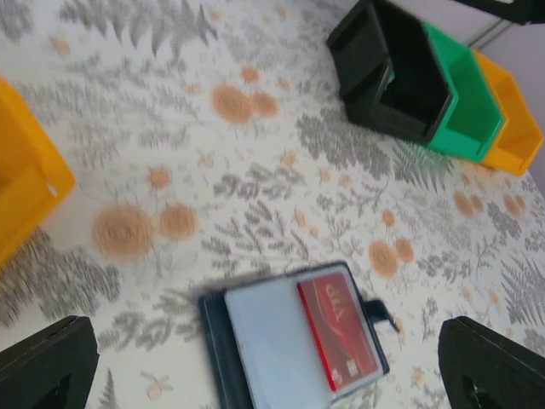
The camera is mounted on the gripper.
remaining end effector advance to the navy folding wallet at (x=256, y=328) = 4.9 in
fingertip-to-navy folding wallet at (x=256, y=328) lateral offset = Left by 0.3 in
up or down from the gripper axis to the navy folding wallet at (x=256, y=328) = Down
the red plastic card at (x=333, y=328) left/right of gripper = Right
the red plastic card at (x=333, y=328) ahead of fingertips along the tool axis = 6.2 in
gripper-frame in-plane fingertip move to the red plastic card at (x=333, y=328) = Right by 2.1 in, then down by 5.7 in
